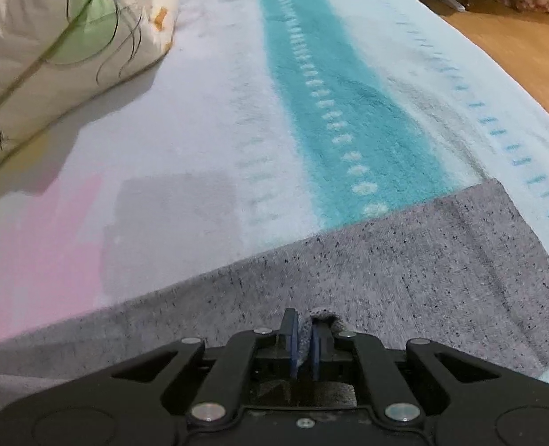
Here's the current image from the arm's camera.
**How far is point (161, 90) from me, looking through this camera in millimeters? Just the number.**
370

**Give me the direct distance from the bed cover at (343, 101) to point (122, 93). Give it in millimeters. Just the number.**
298

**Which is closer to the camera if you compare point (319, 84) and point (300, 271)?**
point (300, 271)

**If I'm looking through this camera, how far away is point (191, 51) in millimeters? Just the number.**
411

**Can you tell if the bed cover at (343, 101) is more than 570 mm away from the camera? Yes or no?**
No

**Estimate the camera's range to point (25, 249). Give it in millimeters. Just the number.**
286

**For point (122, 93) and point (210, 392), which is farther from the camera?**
point (122, 93)

